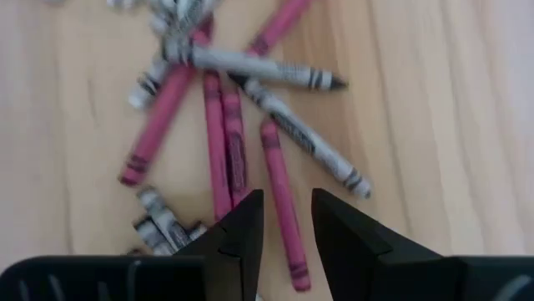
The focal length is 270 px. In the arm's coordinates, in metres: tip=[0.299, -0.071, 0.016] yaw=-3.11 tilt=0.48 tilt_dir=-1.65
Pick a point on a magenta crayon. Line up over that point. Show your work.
Magenta crayon: pixel (288, 222)
Where the gripper would land: (285, 196)
Offset right in the image ≈ 0.001 m
Offset up in the image ≈ -0.012 m
Image right, in the arm's axes = (cos(yaw), sin(yaw)) = (cos(-3.11), sin(-3.11)) = (-1.000, -0.032)
Image up, in the arm's axes = (-sin(yaw), cos(yaw)) = (0.032, -1.000)
Move = offset right · image right + offset up · image up = 0.001 · (-1.000, -0.032) + (-0.012) · (0.032, -1.000) = (-0.001, 0.012) m
Goal = tip + move = (0.299, -0.071) + (-0.001, 0.012) = (0.298, -0.059) m
Length of the move = √((-0.001)² + 0.012²) = 0.012 m
Lined up already (within 0.02 m)? 0.012 < 0.02, so yes
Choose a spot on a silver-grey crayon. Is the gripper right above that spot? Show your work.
Silver-grey crayon: pixel (301, 133)
Where the gripper would land: (285, 196)
Offset right in the image ≈ 0.007 m
Offset up in the image ≈ 0.030 m
Image right, in the arm's axes = (cos(yaw), sin(yaw)) = (cos(-3.11), sin(-3.11)) = (-1.000, -0.032)
Image up, in the arm's axes = (-sin(yaw), cos(yaw)) = (0.032, -1.000)
Move = offset right · image right + offset up · image up = 0.007 · (-1.000, -0.032) + 0.030 · (0.032, -1.000) = (-0.006, -0.030) m
Goal = tip + move = (0.299, -0.071) + (-0.006, -0.030) = (0.293, -0.101) m
Length of the move = √((-0.006)² + (-0.030)²) = 0.031 m
Lined up (within 0.02 m)? 0.031 ≥ 0.02, so no
